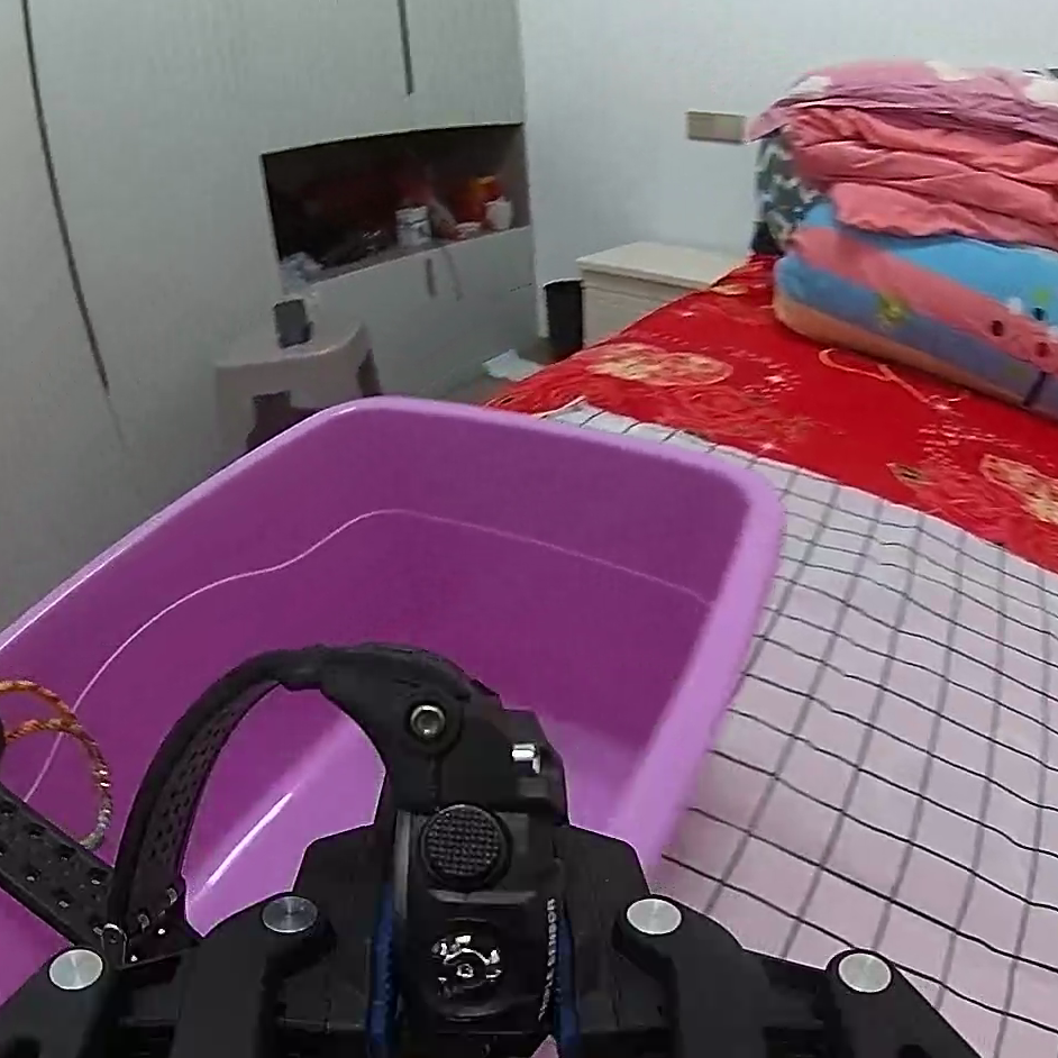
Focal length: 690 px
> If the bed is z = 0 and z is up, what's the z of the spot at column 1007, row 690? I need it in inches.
0.0 inches.
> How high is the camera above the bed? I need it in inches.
12.9 inches.
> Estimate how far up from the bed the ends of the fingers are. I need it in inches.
8.4 inches.
